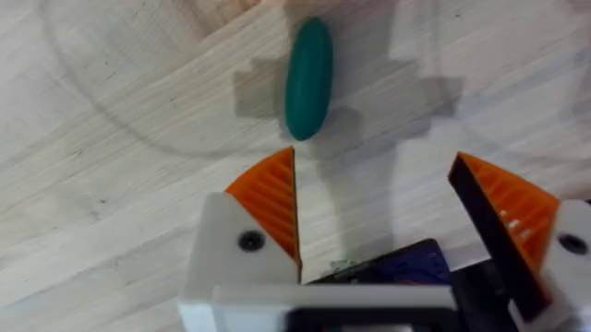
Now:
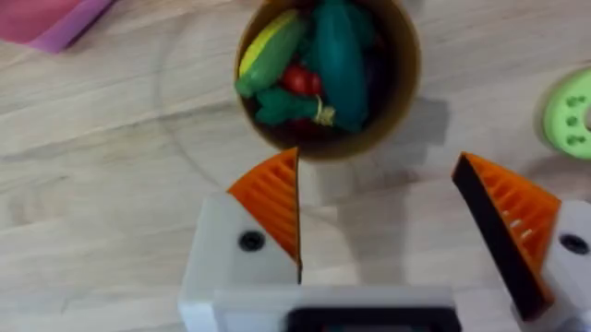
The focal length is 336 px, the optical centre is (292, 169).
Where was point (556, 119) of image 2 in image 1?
out of view
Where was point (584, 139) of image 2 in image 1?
out of view
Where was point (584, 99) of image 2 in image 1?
out of view
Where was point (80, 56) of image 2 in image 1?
out of view
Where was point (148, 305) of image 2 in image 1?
[15, 248]
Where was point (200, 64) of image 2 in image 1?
out of view
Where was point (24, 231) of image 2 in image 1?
out of view
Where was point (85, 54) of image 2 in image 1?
out of view
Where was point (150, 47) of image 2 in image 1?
out of view
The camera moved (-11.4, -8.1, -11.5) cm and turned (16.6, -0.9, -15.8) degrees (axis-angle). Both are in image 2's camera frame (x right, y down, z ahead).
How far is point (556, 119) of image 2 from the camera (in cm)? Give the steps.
Match in image 1: out of view, so can't triangulate
Depth by eye ~ 32.9 cm
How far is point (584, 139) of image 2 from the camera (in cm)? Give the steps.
Match in image 1: out of view, so can't triangulate
Depth by eye ~ 32.9 cm
